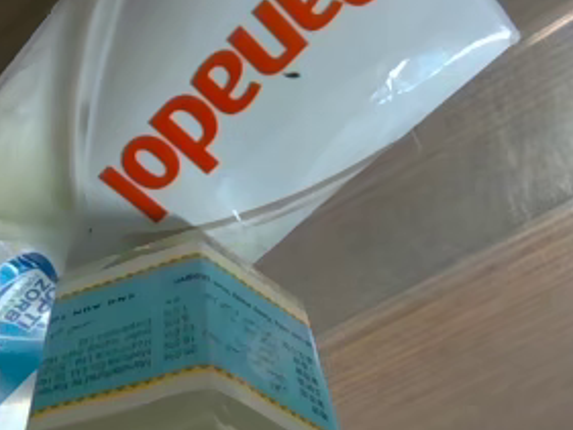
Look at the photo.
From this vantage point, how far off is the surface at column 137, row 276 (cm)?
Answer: About 8.9 cm from the camera.
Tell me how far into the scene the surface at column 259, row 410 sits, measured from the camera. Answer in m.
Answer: Its depth is about 0.075 m.
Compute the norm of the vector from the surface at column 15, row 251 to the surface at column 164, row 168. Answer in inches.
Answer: Estimated: 1.0 in.
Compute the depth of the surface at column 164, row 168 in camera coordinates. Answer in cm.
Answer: Looks like 9.2 cm.
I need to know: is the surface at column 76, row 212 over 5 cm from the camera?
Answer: yes
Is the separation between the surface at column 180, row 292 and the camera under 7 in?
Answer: yes
